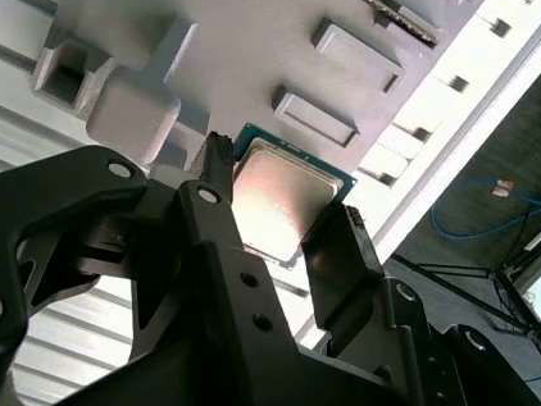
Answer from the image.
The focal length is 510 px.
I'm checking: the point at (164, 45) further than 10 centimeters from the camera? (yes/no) yes
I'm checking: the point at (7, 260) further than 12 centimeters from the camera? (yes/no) no
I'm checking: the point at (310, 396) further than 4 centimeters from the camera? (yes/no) yes
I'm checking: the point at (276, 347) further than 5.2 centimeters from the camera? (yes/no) yes
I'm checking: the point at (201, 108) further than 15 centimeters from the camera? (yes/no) yes
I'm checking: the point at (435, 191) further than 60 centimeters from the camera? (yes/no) no
